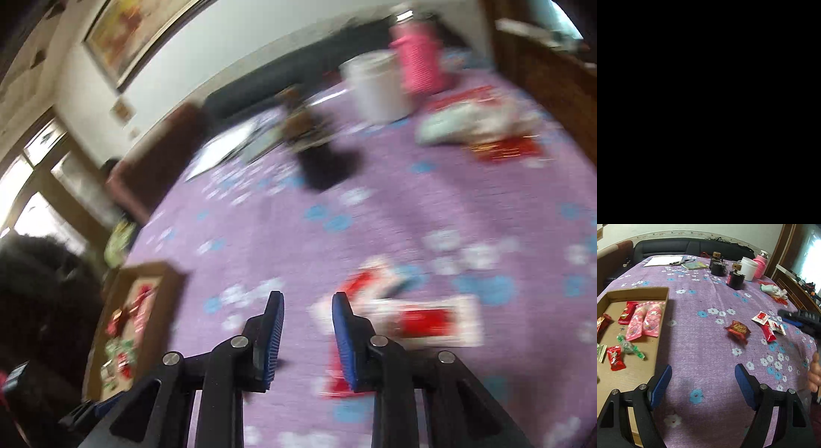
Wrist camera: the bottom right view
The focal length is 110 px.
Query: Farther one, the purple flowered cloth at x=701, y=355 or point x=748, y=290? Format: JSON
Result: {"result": "point x=748, y=290"}
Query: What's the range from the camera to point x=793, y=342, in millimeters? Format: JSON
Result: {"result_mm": 259}
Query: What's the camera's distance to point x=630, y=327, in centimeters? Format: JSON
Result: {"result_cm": 15.8}
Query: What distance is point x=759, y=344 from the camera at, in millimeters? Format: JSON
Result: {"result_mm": 223}
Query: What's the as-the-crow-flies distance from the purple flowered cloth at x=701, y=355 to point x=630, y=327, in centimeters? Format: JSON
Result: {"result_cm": 14.4}
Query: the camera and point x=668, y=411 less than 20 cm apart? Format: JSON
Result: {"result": true}
